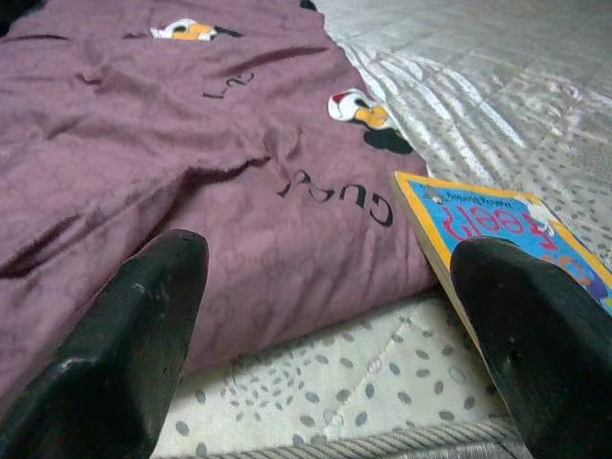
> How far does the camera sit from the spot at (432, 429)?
Around 0.195 metres.
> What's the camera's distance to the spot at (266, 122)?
About 0.372 metres from the camera.
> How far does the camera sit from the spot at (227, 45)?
Roughly 0.536 metres from the viewpoint.
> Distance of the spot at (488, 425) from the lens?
That's 0.196 metres.
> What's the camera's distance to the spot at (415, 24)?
It's about 0.801 metres away.
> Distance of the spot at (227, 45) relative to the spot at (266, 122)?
Close to 0.235 metres.
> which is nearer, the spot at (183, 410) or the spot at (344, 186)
That's the spot at (183, 410).
